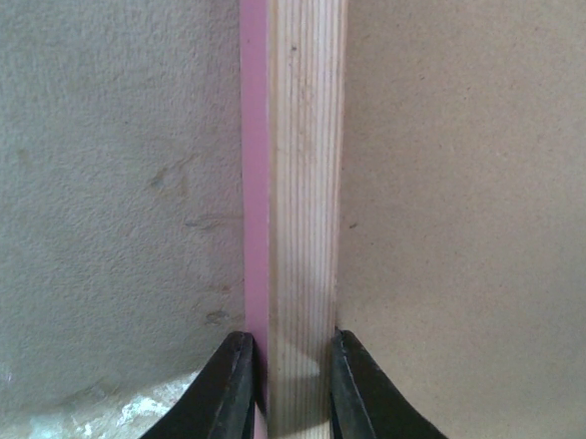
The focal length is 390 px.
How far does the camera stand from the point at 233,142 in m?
0.09

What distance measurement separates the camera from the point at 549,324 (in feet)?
0.44

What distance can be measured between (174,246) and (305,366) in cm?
3.9

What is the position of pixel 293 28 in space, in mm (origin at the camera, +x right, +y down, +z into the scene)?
(0, -34, 70)

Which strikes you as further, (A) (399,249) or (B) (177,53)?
(A) (399,249)

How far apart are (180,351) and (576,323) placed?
0.444 feet

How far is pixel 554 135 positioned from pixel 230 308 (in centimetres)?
10.4

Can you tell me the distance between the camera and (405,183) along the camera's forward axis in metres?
0.10

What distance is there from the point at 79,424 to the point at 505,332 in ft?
0.41

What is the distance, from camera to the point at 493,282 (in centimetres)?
11.7

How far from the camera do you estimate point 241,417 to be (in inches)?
3.06

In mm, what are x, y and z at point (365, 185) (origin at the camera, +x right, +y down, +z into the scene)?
(18, -8, 96)

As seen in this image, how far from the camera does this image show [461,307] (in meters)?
0.12

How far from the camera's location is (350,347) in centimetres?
8.0

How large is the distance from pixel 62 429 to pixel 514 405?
140 millimetres

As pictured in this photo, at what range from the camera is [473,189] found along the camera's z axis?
0.346 ft

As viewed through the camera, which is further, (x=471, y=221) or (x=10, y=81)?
(x=471, y=221)

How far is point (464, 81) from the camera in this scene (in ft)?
0.33

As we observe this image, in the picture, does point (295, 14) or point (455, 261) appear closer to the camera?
point (295, 14)

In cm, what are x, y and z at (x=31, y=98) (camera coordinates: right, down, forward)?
(-4.9, -2.3, 7.2)

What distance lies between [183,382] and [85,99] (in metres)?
0.07
